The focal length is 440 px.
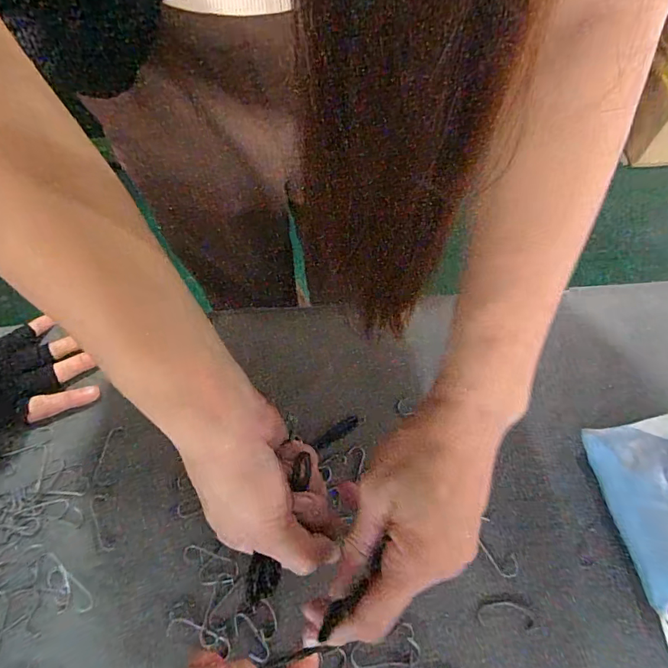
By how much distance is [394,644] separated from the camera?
30.2 centimetres

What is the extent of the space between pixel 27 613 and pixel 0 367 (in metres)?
0.20

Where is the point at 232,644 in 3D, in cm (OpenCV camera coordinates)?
(-7.0, 21.4, 30.6)

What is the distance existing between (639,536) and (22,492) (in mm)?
462

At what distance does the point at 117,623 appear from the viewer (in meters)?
0.31

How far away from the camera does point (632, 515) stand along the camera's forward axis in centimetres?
31.2

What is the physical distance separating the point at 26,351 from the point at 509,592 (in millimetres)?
442

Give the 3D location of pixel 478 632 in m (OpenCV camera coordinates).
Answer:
(0.100, 0.206, 0.306)

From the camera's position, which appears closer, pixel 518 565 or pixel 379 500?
pixel 379 500

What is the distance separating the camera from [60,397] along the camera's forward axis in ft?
1.24

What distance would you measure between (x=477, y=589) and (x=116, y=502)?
10.99 inches

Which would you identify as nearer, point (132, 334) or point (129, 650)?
point (132, 334)

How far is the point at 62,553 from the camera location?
33.4cm

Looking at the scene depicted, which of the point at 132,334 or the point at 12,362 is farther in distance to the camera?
the point at 12,362

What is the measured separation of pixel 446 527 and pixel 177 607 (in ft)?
0.73

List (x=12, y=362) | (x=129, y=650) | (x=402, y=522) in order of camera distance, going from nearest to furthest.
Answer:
(x=402, y=522), (x=129, y=650), (x=12, y=362)

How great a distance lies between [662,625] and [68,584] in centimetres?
41.3

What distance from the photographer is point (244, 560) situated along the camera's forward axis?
1.063 feet

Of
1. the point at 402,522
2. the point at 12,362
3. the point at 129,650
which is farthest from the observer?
the point at 12,362

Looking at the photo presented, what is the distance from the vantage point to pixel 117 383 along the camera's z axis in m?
0.22

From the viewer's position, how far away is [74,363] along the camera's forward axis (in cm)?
38.7

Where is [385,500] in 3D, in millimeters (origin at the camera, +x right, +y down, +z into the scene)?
(25, 83, 220)

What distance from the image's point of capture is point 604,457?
33.1cm
